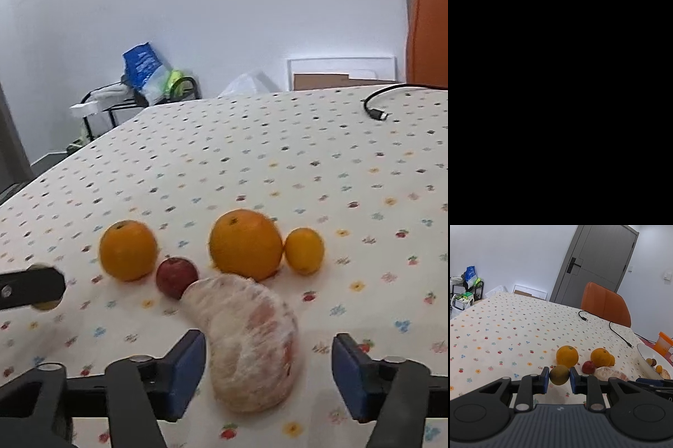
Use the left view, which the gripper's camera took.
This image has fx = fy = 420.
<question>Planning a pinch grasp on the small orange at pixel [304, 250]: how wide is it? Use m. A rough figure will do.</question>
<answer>About 0.02 m across.</answer>
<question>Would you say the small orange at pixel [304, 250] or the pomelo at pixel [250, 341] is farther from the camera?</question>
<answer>The small orange is farther.</answer>
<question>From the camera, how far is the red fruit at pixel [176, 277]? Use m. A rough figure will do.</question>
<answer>Its depth is about 0.23 m.</answer>
